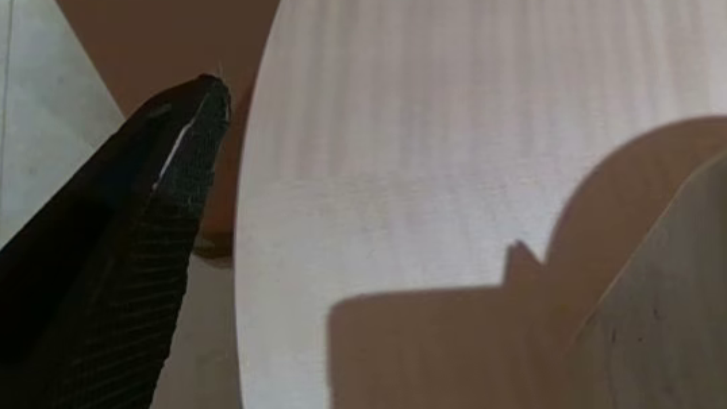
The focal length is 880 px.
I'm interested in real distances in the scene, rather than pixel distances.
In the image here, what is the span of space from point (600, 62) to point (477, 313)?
0.10m

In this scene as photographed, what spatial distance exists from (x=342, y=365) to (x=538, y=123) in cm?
9.7

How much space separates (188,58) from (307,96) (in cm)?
44.1

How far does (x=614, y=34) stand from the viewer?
0.29 meters

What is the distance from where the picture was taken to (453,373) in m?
0.25

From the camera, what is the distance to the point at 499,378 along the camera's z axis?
0.24 metres

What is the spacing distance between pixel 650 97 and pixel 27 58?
1.23 meters

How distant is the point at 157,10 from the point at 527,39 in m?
0.42

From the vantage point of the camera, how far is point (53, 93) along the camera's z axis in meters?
1.33

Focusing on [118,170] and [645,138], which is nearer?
[118,170]

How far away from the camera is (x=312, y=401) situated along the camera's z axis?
0.24 meters

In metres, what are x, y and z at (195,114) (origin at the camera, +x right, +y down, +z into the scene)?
(-0.022, -0.012, 0.120)

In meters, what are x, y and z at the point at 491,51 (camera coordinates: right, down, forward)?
(0.042, -0.050, 0.286)

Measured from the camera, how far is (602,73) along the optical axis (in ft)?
0.93

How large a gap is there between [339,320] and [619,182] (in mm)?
96

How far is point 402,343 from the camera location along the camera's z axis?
0.25 metres

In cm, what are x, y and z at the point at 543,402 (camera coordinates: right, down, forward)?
(5.0, 5.4, 24.0)

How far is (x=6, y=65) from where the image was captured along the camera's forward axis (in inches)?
53.07

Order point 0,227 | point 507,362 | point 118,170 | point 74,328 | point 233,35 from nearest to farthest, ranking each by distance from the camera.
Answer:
point 74,328
point 118,170
point 507,362
point 233,35
point 0,227

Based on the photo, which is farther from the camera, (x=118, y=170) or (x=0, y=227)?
(x=0, y=227)

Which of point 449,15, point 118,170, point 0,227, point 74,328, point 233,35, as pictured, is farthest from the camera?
point 0,227

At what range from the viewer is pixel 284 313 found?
0.25m

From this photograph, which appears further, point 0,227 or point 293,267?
point 0,227
